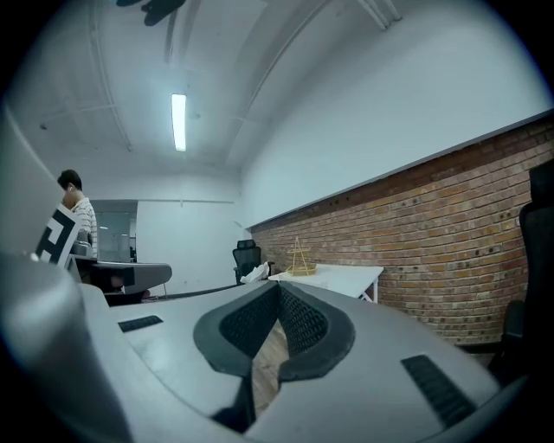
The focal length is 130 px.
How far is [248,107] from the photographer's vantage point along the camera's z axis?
172.1cm

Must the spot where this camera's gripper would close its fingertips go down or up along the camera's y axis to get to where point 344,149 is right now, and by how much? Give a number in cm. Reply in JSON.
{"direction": "up", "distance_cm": 62.9}

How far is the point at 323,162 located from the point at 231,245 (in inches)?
103.10

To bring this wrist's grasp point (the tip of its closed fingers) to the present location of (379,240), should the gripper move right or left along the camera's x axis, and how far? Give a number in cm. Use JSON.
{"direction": "right", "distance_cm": 77.8}

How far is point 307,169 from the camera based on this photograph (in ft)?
4.32

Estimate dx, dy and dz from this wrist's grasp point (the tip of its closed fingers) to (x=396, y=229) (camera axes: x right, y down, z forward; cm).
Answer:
(84.6, 1.9, 64.8)

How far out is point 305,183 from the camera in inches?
53.14

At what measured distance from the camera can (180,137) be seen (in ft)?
5.56

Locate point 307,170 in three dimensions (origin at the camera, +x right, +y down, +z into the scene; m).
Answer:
(0.305, -0.517, 1.317)

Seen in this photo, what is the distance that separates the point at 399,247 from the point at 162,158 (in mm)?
4323

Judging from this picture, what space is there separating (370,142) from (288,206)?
1082mm

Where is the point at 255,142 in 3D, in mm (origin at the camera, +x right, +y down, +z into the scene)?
(-467, -1596, 2491)

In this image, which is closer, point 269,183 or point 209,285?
point 269,183

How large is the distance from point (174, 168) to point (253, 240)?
100.71 inches

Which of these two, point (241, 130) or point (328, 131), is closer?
point (328, 131)

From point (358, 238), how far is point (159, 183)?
373.1 centimetres

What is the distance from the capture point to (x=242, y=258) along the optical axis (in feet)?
7.18

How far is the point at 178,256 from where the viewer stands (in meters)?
2.35

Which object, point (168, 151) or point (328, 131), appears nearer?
point (328, 131)

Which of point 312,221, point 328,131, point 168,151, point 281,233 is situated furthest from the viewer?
point 168,151

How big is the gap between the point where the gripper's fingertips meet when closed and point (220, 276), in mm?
3138

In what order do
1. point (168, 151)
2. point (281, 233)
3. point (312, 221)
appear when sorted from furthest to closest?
point (168, 151) > point (281, 233) > point (312, 221)

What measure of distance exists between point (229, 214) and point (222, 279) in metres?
1.53

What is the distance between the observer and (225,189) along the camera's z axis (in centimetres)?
310.8

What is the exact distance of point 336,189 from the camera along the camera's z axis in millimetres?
1050

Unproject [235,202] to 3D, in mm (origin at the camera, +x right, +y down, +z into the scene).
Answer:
(-1073, -414, 3176)

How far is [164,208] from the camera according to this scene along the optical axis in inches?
92.60
